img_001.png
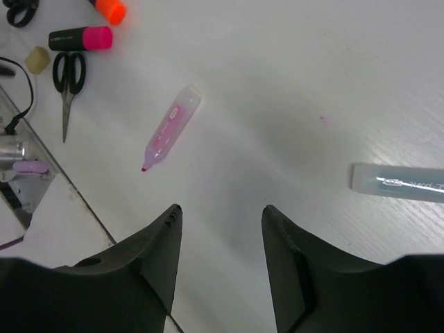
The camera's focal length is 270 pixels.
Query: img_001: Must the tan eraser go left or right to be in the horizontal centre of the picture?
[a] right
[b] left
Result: a
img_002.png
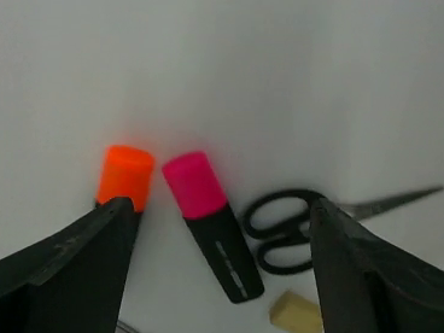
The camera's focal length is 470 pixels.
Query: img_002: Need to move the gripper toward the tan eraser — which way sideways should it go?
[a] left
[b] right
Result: b
